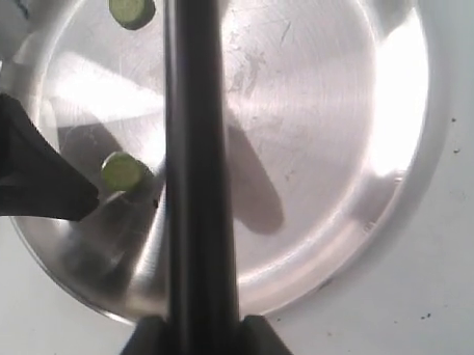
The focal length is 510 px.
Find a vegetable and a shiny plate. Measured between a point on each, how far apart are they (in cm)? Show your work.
Vegetable: pixel (124, 171), depth ≈ 30.6 cm
Shiny plate: pixel (326, 82), depth ≈ 27.8 cm
Difference in the image plane ≈ 12.2 cm
Depth difference = 30.6 − 27.8 = 2.8 cm
Distance = √(difference in the image plane² + depth difference²) = √(12.2² + 2.8²) = 12.5 cm
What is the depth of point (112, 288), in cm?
31.2
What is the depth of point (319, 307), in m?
0.272
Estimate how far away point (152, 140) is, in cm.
31.4
